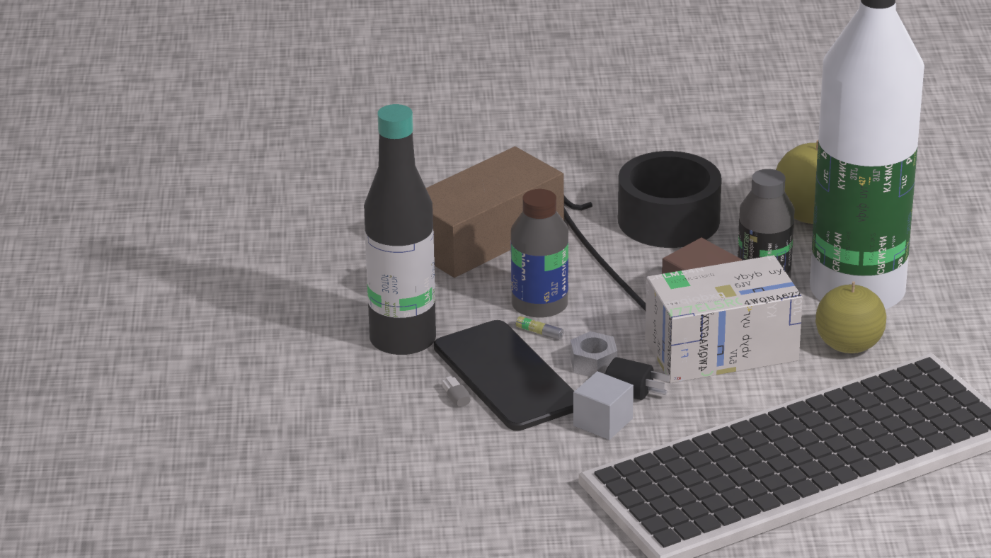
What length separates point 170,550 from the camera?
229.5cm

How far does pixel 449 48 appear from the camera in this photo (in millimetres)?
2994

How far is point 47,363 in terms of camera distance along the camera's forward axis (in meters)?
2.518

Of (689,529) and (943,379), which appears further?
(943,379)

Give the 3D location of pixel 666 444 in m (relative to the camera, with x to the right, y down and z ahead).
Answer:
(0.144, 0.139, 2.384)

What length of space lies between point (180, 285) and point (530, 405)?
38.1 cm

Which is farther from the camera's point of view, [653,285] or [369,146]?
[369,146]

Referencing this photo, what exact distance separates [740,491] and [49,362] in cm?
63.6

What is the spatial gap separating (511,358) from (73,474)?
39.8cm

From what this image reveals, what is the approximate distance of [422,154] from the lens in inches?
110.75

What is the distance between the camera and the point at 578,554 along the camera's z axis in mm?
2285

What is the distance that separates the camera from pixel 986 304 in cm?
258.0

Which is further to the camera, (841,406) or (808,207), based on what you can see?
(808,207)

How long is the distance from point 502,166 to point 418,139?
180 mm

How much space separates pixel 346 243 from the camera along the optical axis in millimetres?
2677

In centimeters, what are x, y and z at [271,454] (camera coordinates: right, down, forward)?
(-19.0, 14.9, 240.1)

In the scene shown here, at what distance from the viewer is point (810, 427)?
94.42 inches
